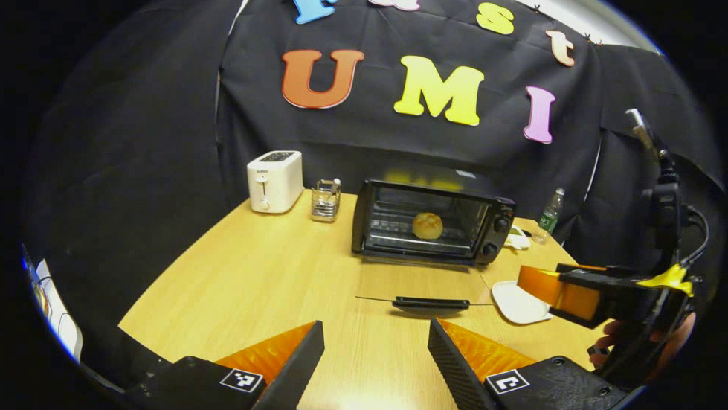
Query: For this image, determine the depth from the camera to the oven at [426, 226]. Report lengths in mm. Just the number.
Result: 500
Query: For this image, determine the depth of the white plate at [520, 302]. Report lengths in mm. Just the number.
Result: 368
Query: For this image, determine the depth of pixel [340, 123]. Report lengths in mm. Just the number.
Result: 832
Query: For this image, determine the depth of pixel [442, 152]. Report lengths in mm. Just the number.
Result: 850
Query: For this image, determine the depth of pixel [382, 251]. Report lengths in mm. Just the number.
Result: 492
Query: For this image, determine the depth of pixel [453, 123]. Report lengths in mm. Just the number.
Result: 816
